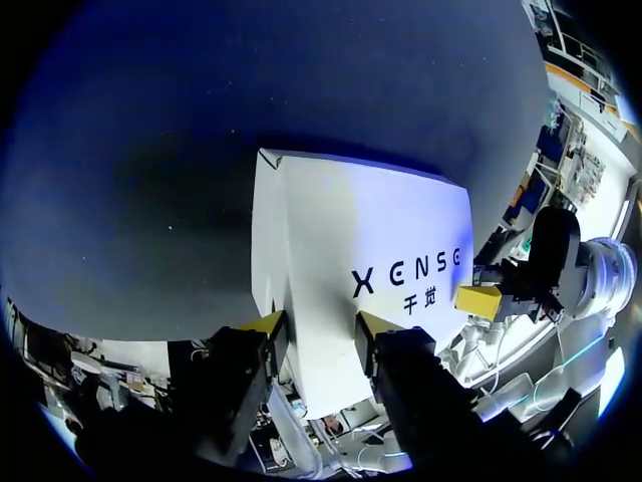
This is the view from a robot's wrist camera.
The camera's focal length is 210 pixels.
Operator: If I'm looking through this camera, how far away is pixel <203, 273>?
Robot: 6.4 in
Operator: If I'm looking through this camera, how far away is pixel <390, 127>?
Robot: 5.8 in
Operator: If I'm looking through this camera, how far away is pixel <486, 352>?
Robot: 51.0 in
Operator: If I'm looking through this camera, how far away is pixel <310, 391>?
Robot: 3.7 in
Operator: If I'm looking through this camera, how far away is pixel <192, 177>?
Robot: 4.4 in
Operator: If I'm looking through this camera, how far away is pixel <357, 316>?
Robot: 3.9 in
